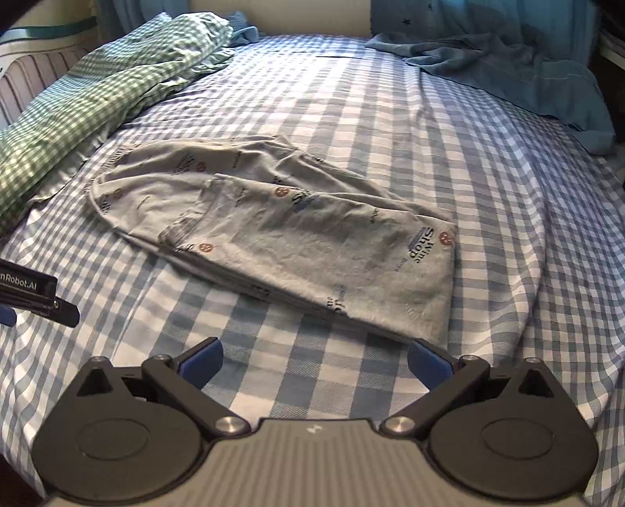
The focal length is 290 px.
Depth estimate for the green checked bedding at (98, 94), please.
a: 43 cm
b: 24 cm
a
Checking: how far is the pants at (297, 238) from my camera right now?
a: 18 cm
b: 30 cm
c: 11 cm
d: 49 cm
b
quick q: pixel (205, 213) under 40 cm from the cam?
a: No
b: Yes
b
